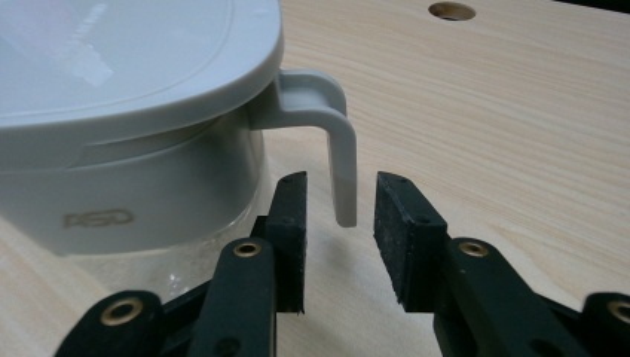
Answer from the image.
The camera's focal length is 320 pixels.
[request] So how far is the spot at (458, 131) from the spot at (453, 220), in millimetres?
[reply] 77 millimetres
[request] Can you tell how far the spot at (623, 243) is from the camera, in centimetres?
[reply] 16.6 centimetres
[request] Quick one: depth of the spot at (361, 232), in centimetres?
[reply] 17.3 centimetres
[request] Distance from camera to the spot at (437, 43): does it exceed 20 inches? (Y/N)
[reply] N
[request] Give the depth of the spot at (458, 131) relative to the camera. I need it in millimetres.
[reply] 224 millimetres
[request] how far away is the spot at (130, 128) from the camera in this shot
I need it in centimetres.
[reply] 6.3 centimetres
